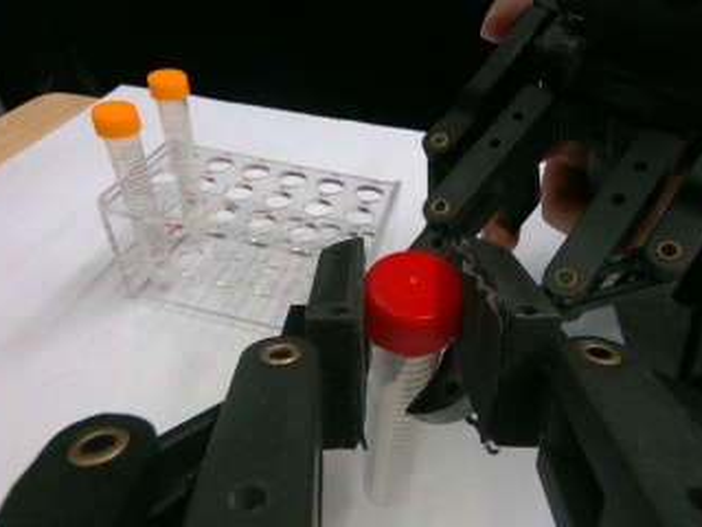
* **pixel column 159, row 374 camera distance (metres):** 0.26
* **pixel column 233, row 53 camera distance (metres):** 1.07
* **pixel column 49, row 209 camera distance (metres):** 0.37
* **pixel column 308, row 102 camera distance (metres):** 1.06
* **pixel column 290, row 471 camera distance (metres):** 0.05
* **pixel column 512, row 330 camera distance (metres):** 0.07
